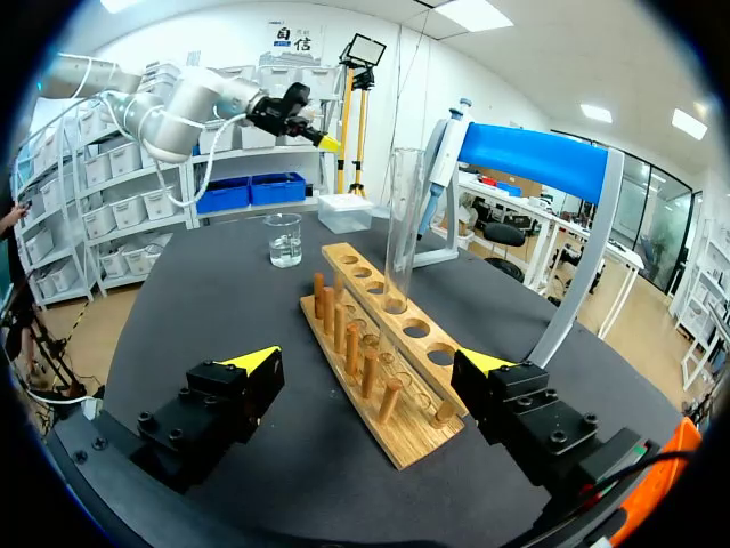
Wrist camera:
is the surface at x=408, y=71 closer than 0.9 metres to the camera no
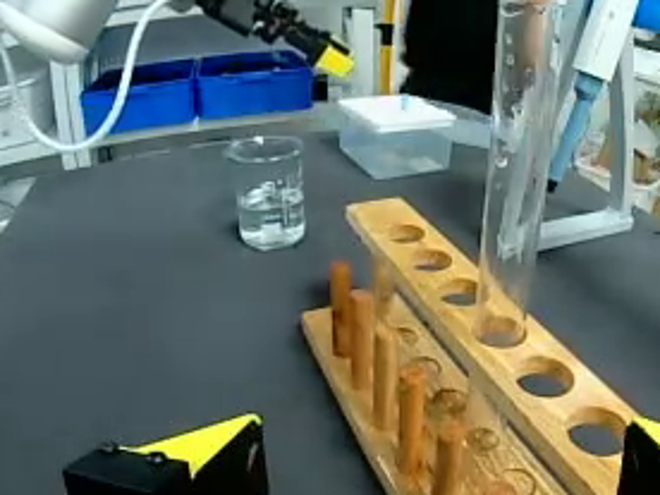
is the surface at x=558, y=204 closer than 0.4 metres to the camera no
